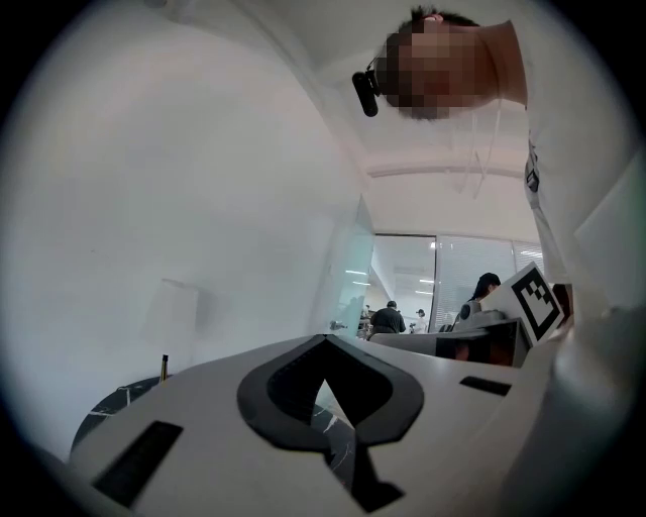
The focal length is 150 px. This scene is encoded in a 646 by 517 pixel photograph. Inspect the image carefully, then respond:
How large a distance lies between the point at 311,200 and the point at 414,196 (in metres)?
2.002

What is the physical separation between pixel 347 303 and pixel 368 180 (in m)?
2.324

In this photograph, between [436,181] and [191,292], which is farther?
[436,181]

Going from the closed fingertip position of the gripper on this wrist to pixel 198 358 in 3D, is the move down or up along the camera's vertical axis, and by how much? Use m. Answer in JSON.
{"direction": "down", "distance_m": 0.350}

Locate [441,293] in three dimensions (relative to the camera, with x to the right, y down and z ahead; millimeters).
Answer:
(1446, 425, 1586)

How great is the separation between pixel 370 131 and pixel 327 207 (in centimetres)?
184.2

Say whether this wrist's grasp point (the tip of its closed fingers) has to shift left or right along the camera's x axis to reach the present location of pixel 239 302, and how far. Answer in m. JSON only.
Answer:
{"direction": "left", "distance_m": 0.393}

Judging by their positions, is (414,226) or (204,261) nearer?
(204,261)

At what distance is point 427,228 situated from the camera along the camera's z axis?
1.935 metres

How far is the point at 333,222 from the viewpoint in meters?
1.313

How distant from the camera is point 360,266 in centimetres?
186.1

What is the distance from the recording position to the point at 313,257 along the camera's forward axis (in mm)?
1098

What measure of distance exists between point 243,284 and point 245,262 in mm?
103

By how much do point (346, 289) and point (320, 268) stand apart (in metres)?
0.523

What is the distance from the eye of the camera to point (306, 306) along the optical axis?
104.5 centimetres

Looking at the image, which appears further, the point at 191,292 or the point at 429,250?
the point at 429,250

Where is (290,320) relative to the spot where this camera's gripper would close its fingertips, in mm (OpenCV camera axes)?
(-224, 338, 803)

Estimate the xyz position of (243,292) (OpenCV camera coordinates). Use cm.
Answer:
(-37.3, 15.5, 65.0)

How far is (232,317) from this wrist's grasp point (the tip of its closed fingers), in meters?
0.673

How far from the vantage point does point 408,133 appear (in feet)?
5.748

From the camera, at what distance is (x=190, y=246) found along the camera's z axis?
0.448 m

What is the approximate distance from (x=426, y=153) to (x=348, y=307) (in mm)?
2659

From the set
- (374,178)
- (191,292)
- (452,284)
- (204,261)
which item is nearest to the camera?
(191,292)

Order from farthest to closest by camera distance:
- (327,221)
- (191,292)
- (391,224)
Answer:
1. (391,224)
2. (327,221)
3. (191,292)

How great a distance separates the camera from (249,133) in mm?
582

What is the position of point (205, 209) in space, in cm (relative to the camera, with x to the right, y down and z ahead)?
(-45.8, -19.1, 48.5)

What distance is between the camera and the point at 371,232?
2.210 metres
